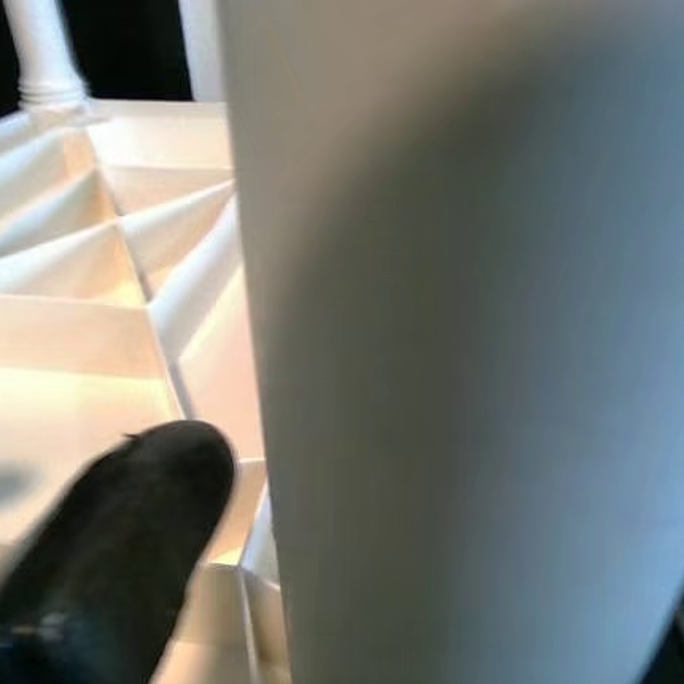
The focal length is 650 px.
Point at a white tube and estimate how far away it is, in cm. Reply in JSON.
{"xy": [48, 78], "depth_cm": 44.6}
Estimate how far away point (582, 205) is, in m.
0.040
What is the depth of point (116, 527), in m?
0.068
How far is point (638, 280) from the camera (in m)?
0.043
